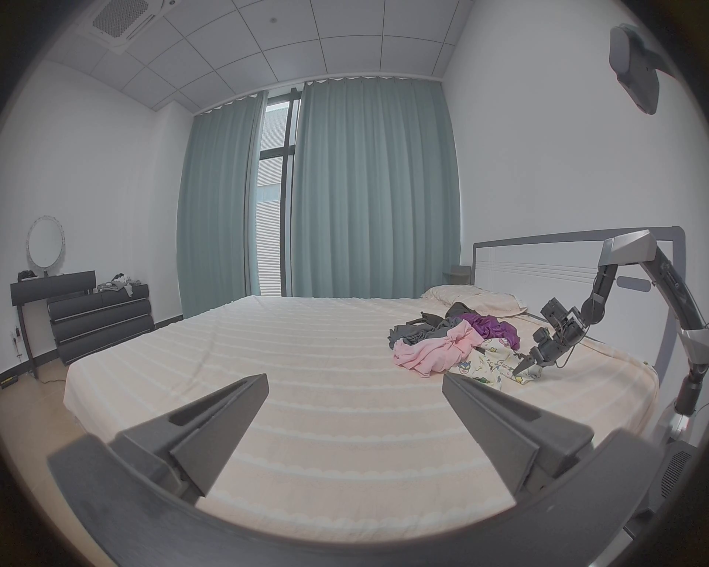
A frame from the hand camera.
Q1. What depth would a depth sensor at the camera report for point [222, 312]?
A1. 1.1 meters.

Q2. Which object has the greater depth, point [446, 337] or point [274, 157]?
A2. Point [274, 157].

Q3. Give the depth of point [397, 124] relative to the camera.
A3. 1.6 meters.

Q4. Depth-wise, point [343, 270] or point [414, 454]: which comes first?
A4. Point [414, 454].

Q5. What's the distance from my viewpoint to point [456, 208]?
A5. 1.7 meters.

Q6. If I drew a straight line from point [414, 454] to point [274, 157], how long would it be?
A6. 2.6 meters.

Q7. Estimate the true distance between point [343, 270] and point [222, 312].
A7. 1.1 meters.

